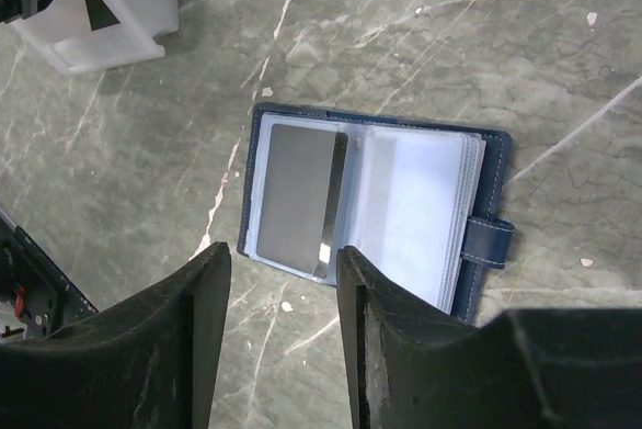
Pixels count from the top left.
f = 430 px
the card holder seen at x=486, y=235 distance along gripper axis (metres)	0.034
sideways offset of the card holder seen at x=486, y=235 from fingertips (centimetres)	right 9.1
